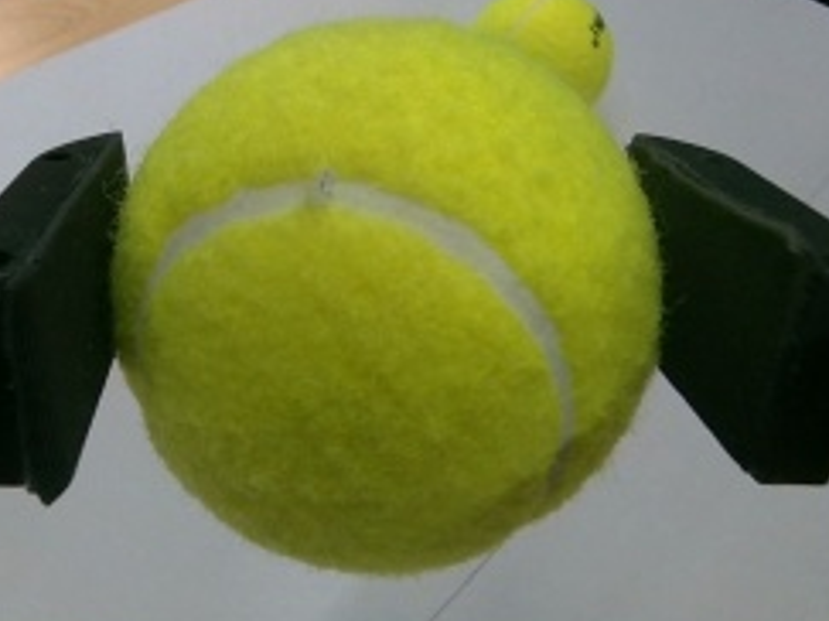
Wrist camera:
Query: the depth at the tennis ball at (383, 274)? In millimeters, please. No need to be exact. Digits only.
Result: 75
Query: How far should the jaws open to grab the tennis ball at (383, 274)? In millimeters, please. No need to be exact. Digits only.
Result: 66
